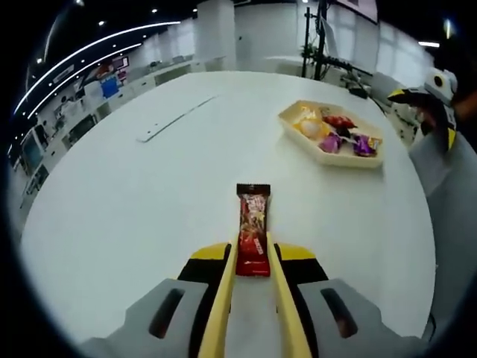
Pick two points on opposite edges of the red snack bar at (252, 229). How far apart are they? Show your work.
Actual size ~ 2.6 cm
Edge pixels: (239, 229), (266, 230)
Size in pixels = sqrt((266 - 239)**2 + (230 - 229)**2) = 27 px
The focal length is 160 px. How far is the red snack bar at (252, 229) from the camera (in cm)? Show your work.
Depth = focal length * actual size / size in pixels = 160 * 2.6 / 27 = 15.4 cm
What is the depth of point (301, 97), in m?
0.425
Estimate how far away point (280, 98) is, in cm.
40.6
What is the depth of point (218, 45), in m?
2.929
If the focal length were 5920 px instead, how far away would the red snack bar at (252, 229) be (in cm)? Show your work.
Depth = focal length * actual size / size in pixels = 5920 * 2.6 / 27 = 570.1 cm
